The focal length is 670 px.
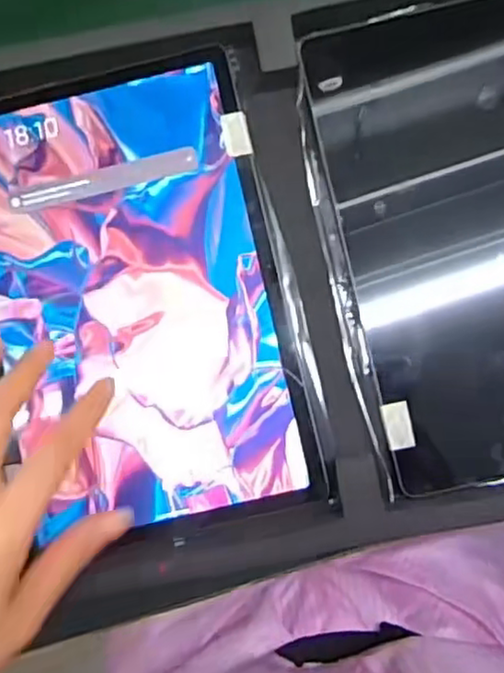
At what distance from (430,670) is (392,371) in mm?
157

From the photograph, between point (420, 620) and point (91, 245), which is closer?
point (91, 245)

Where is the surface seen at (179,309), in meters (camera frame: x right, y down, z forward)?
(-0.038, -0.014, 0.364)

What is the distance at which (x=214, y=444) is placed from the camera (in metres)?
0.358

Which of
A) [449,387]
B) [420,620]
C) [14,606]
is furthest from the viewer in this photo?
[420,620]

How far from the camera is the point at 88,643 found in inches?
23.90

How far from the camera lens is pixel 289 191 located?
36.8 centimetres

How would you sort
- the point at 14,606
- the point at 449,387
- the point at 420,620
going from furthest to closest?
the point at 420,620 → the point at 449,387 → the point at 14,606

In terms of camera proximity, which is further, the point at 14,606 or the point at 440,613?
the point at 440,613

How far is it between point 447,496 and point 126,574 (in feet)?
0.549

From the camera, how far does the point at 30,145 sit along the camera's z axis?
1.250 ft

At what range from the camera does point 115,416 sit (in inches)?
14.34

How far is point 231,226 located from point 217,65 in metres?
0.092

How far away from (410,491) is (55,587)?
0.175 meters

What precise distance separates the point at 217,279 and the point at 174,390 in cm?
6.4

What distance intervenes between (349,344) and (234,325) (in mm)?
63

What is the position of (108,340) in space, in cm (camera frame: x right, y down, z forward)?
(-7.6, 0.2, 36.8)

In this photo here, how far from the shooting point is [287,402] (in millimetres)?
355

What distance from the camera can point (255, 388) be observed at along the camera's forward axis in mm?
357

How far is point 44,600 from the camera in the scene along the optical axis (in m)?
0.282

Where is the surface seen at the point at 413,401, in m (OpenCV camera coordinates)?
(0.084, 0.034, 0.347)

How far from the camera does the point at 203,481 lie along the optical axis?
1.176 ft

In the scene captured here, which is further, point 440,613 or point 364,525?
point 440,613
